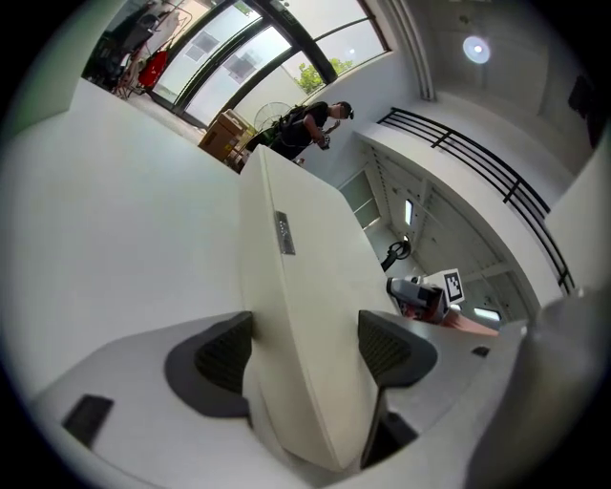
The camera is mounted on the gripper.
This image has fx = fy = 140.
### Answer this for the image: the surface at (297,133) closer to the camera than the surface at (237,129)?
yes

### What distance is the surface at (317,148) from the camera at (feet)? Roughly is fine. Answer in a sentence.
The distance between the camera and the surface at (317,148) comes out to 9 feet.

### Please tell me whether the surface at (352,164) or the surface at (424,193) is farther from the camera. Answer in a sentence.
Comparing how far the surface at (352,164) and the surface at (424,193) are from the camera, the farther is the surface at (352,164).

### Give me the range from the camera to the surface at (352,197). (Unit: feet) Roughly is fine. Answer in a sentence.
Looking through the camera, the surface at (352,197) is about 15 feet away.

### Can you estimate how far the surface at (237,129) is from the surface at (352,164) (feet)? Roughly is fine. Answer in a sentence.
The estimated distance from the surface at (237,129) to the surface at (352,164) is 10 feet.

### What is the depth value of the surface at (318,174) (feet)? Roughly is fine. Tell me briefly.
The camera depth at the surface at (318,174) is 11 feet.

